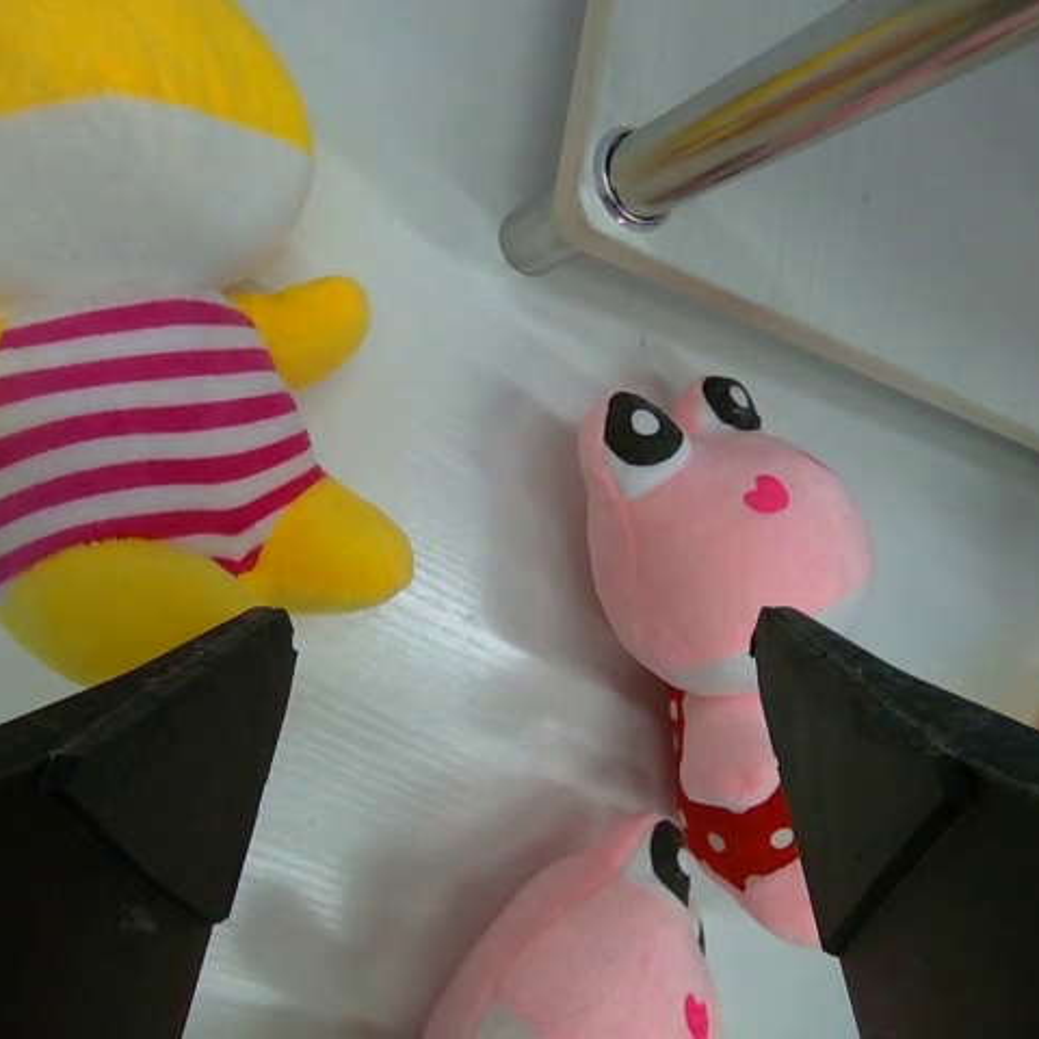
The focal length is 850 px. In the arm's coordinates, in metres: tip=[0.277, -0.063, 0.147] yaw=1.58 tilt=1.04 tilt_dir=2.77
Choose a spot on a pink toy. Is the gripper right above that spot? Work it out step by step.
Pink toy: at (596, 953)
Going straight down, the gripper lands at: (369, 607)
Gap right in the image: about 0.069 m
Gap up in the image: about -0.104 m
Image right, in the arm's axes = (cos(yaw), sin(yaw)) = (cos(1.58), sin(1.58)) = (-0.009, 1.000)
Image up, in the arm's axes = (-sin(yaw), cos(yaw)) = (-1.000, -0.009)
Move = gap right * image right + gap up * image up = 0.069 * (-0.009, 1.000) + (-0.104) * (-1.000, -0.009) = (0.103, 0.070) m
Goal = tip + move = (0.277, -0.063) + (0.103, 0.070) = (0.380, 0.007) m
Distance to move = sqrt(0.103^2 + 0.070^2) = 0.125 m
Lined up (within 0.02 m)? 0.125 >= 0.02, so no
